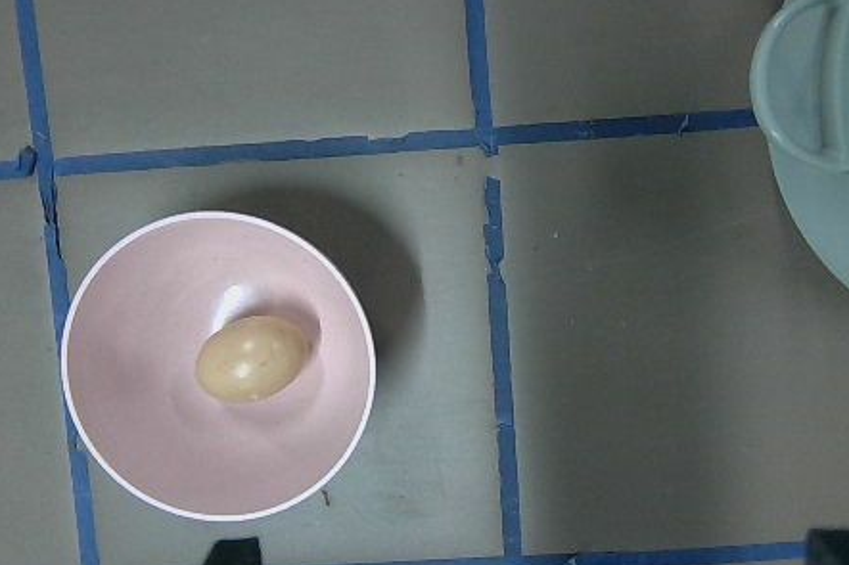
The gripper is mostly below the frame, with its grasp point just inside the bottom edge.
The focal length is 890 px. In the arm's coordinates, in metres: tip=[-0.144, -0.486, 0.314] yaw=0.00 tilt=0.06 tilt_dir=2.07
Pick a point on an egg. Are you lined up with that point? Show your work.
Egg: pixel (252, 357)
Spot straight below the gripper: (504, 309)
Error right in the image ≈ -0.128 m
Error up in the image ≈ -0.016 m
Image right, in the arm's axes = (cos(yaw), sin(yaw)) = (cos(0.00), sin(0.00)) = (1.000, 0.000)
Image up, in the arm's axes = (-sin(yaw), cos(yaw)) = (0.000, 1.000)
Move = error right * image right + error up * image up = -0.128 * (1.000, 0.000) + (-0.016) * (0.000, 1.000) = (-0.128, -0.016) m
New position = tip + move = (-0.144, -0.486) + (-0.128, -0.016) = (-0.272, -0.502) m
Length of the move = sqrt((-0.128)^2 + (-0.016)^2) = 0.129 m
Lined up (within 0.02 m)? 0.129 >= 0.02, so no
